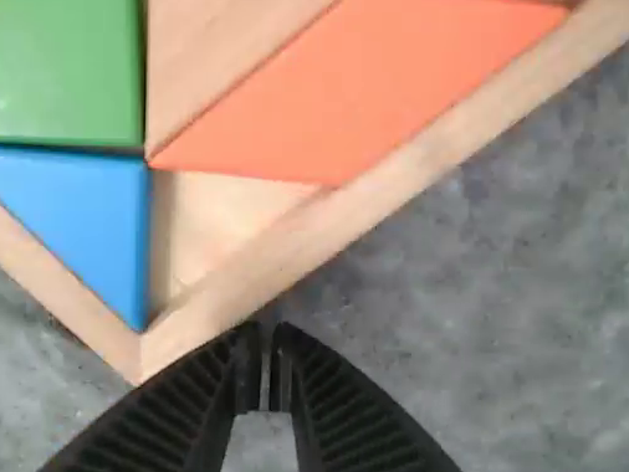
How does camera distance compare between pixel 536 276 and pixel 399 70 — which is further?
pixel 536 276

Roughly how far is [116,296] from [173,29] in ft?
0.169

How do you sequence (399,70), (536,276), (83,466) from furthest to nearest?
(536,276) > (399,70) > (83,466)

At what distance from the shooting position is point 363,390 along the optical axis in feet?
0.326

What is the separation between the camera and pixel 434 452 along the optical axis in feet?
0.279

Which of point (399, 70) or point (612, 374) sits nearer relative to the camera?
point (399, 70)

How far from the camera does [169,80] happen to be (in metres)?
0.098

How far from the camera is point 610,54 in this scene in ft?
0.360

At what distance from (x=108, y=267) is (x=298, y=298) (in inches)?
1.56

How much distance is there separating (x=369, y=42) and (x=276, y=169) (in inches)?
1.07

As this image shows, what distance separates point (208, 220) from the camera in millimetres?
112

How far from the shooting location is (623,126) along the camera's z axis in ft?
0.375

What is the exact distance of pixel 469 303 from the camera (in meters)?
0.124

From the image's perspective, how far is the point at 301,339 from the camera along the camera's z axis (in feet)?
0.375

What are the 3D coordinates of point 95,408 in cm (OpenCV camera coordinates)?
(-4.9, 3.9, 12.4)

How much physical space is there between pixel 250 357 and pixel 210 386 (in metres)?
0.013

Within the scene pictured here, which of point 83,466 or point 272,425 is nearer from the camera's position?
point 83,466

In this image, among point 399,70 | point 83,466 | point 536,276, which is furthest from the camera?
point 536,276

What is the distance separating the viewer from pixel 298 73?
0.097 m

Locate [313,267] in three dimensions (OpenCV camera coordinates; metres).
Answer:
(0.000, 0.006, 0.112)

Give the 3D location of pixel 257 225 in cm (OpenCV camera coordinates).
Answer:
(-1.1, -0.2, 11.3)

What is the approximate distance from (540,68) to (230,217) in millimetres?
63

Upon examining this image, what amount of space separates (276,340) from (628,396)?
0.281 feet
